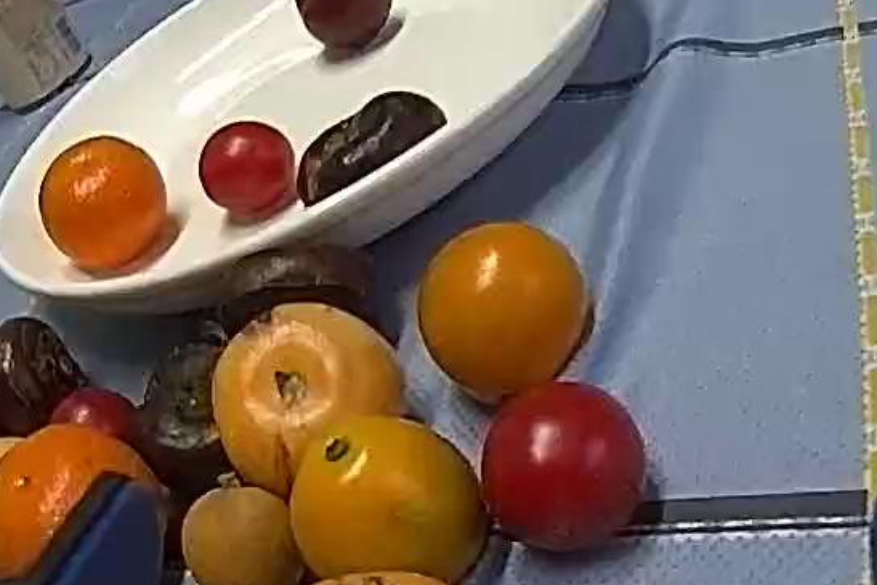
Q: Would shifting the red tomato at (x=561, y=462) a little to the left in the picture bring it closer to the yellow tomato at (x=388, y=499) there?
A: yes
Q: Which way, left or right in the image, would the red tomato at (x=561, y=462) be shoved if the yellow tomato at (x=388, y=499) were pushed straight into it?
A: right
